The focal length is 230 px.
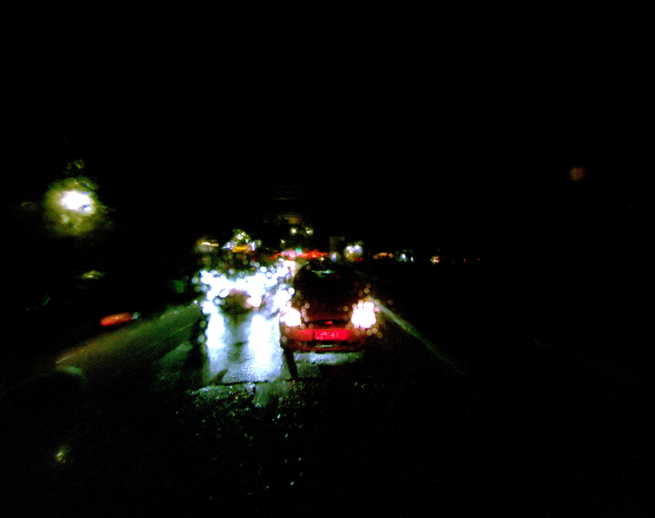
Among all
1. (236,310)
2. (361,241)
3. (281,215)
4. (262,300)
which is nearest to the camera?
(236,310)

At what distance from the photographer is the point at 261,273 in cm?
1030

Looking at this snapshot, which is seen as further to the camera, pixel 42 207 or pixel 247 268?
pixel 42 207

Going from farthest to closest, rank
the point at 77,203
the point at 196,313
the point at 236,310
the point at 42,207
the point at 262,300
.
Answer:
the point at 77,203 → the point at 42,207 → the point at 262,300 → the point at 236,310 → the point at 196,313

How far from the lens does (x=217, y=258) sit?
2554 centimetres

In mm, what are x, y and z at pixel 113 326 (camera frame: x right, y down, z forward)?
(-2374, 720, 2538)

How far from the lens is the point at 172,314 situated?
360 centimetres

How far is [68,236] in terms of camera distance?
10677 millimetres

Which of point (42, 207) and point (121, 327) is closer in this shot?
point (121, 327)

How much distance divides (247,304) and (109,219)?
10.9 meters

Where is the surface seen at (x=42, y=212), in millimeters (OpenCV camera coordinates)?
(-11975, -2037, 9617)

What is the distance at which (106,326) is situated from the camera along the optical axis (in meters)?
2.70

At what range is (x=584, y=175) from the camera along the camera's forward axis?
8.86 feet

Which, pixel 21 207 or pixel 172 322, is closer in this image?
pixel 172 322

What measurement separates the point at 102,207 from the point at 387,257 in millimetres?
58661

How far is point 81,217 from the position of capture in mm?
11211

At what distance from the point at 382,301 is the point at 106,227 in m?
15.1

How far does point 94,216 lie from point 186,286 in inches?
489

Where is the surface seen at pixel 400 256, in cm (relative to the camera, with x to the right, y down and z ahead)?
(1987, -130, 6333)

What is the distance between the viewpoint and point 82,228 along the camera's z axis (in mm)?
11215

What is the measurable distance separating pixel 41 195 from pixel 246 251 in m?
10.9

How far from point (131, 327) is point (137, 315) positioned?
23 centimetres

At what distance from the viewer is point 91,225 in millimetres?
11688
